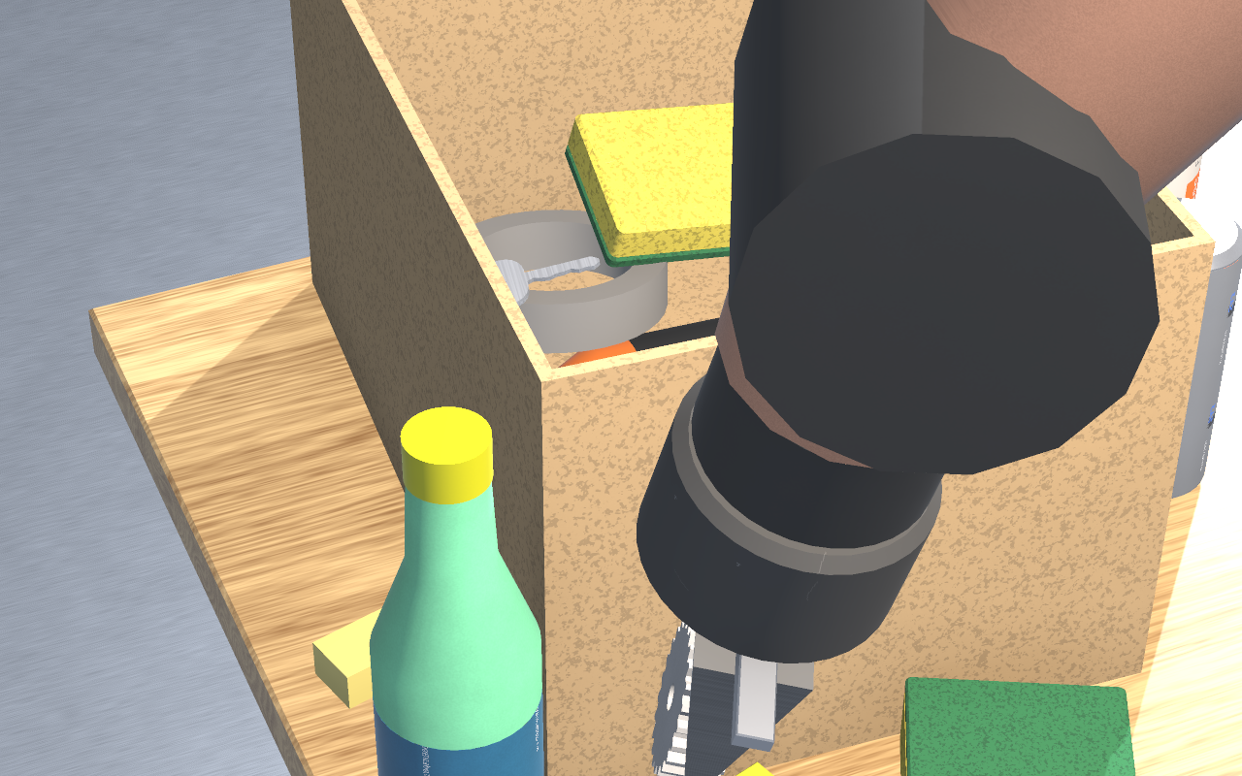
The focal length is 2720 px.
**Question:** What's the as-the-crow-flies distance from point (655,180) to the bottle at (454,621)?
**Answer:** 14.3 inches

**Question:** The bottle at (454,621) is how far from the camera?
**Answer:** 36.1 inches

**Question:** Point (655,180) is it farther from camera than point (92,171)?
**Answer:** No

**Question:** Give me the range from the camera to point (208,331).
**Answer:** 51.9 inches

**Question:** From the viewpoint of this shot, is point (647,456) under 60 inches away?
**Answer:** Yes

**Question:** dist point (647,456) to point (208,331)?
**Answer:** 16.1 inches

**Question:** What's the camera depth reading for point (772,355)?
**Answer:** 26.3 inches

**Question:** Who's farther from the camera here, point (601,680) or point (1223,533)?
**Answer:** Point (1223,533)

